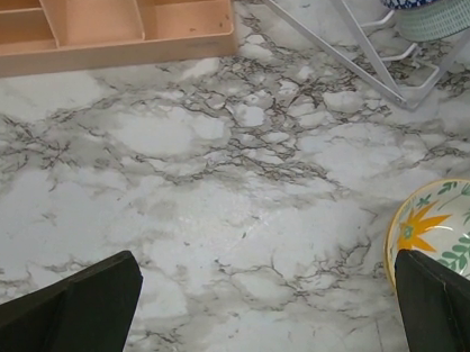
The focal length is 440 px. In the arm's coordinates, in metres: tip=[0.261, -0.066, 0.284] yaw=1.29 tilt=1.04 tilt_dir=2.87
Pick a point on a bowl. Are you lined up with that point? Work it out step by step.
Bowl: pixel (437, 19)
Going straight down, the gripper lands at: (282, 270)
Gap right in the image: about 0.122 m
Gap up in the image: about 0.189 m
Image right, in the arm's axes = (cos(yaw), sin(yaw)) = (cos(1.29), sin(1.29)) = (0.277, 0.961)
Image up, in the arm's axes = (-sin(yaw), cos(yaw)) = (-0.961, 0.277)
Move = gap right * image right + gap up * image up = 0.122 * (0.277, 0.961) + 0.189 * (-0.961, 0.277) = (-0.148, 0.170) m
Target = tip + move = (0.261, -0.066) + (-0.148, 0.170) = (0.113, 0.104) m
Distance to move = sqrt((-0.148)^2 + 0.170^2) = 0.225 m
Lined up (within 0.02 m)? 0.225 >= 0.02, so no
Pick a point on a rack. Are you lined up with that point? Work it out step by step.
Rack: pixel (45, 8)
Going straight down, the gripper lands at: (282, 270)
Gap right in the image: about -0.207 m
Gap up in the image: about 0.228 m
Image right, in the arm's axes = (cos(yaw), sin(yaw)) = (cos(1.29), sin(1.29)) = (0.277, 0.961)
Image up, in the arm's axes = (-sin(yaw), cos(yaw)) = (-0.961, 0.277)
Move = gap right * image right + gap up * image up = -0.207 * (0.277, 0.961) + 0.228 * (-0.961, 0.277) = (-0.276, -0.136) m
Target = tip + move = (0.261, -0.066) + (-0.276, -0.136) = (-0.015, -0.202) m
Distance to move = sqrt((-0.276)^2 + (-0.136)^2) = 0.308 m
Lined up (within 0.02 m)? 0.308 >= 0.02, so no
